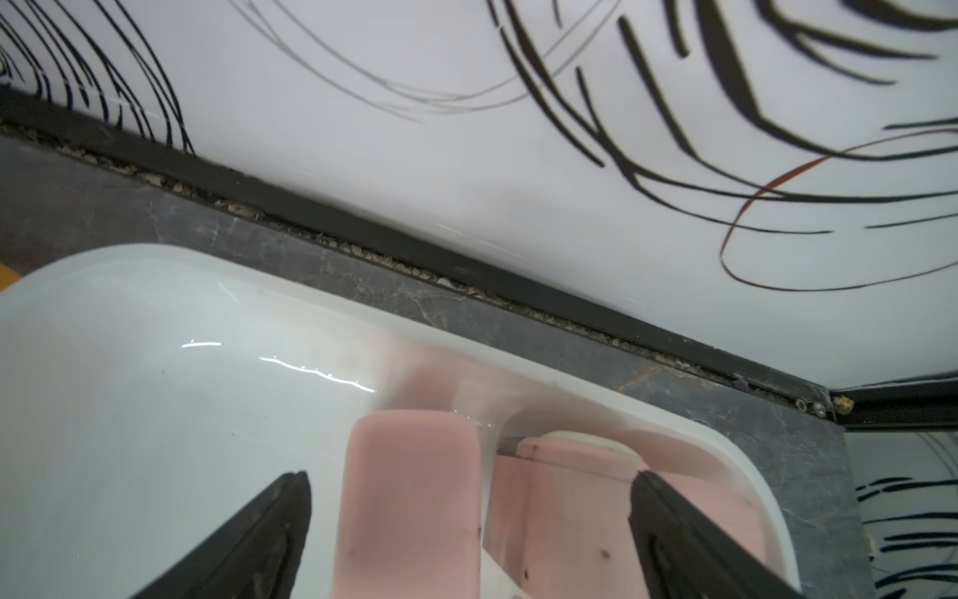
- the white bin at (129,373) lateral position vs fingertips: Left by 16.3 cm
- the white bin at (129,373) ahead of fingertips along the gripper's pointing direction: 6.4 cm
